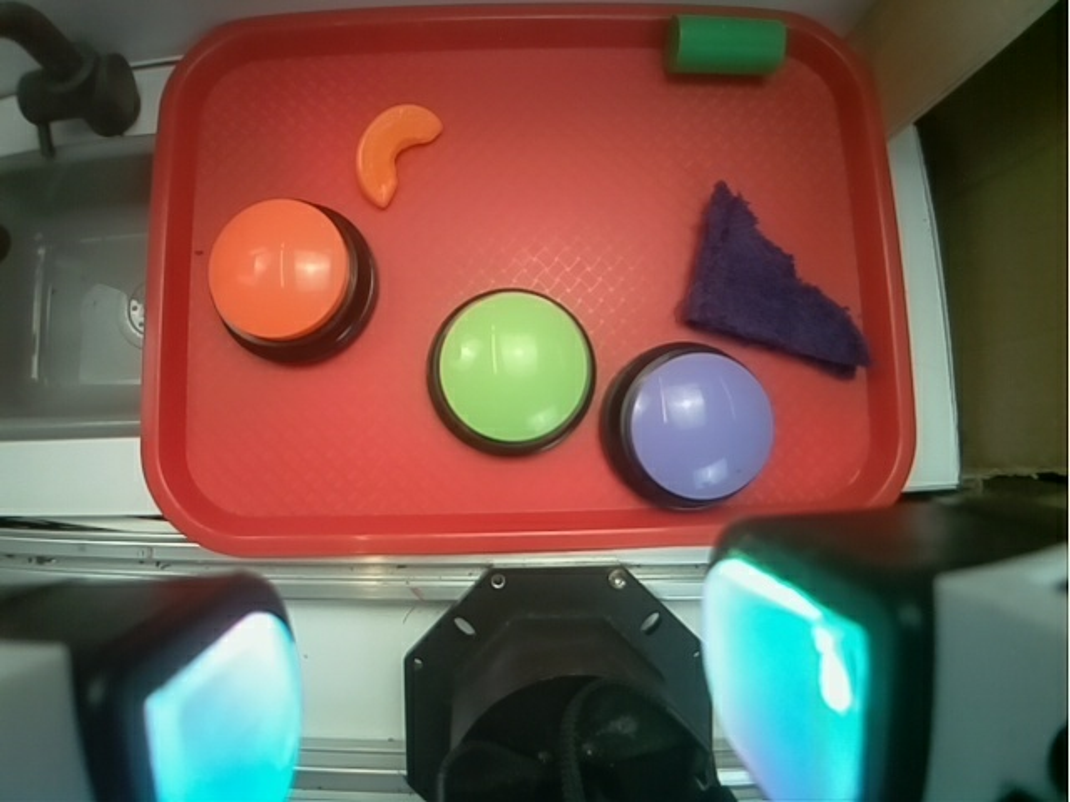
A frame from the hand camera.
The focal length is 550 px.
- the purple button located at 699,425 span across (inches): 3
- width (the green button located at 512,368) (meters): 0.08
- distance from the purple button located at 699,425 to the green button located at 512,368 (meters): 0.09
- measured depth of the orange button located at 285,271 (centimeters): 26
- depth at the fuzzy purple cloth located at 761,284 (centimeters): 28
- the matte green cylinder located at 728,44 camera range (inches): 11
